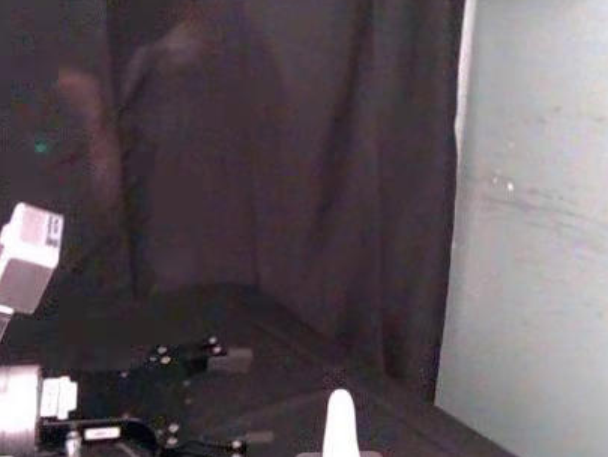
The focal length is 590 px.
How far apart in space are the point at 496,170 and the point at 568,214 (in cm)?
12.9

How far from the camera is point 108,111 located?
769mm

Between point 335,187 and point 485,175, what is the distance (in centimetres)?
22.7

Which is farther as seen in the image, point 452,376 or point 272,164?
point 452,376

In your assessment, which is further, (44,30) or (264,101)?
(264,101)

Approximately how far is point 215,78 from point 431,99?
12.46 inches

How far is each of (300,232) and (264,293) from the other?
0.12 metres

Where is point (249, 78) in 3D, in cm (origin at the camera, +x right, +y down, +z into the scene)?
(-7.5, -20.8, 82.9)

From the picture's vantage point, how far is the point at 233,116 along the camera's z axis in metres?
0.84

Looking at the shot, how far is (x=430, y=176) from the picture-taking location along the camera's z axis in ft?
2.97

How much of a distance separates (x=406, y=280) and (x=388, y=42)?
14.36 inches

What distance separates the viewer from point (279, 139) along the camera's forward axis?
871mm

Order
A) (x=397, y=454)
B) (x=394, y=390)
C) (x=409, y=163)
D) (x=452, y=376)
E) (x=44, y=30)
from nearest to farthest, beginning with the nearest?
(x=397, y=454)
(x=394, y=390)
(x=44, y=30)
(x=409, y=163)
(x=452, y=376)

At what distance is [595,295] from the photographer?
0.78 metres

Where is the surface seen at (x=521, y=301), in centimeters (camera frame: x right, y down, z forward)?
(32.2, 10.8, 87.2)

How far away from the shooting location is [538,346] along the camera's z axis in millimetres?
858

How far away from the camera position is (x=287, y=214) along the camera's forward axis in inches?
35.97

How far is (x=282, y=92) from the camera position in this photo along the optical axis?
850 mm

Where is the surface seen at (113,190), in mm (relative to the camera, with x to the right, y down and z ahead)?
(-260, -52, 805)

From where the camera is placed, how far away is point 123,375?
16.34 inches

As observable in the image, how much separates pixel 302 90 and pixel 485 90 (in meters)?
0.27

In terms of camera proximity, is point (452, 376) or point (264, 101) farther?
point (452, 376)

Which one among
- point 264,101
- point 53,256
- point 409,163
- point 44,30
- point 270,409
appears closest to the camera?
point 53,256
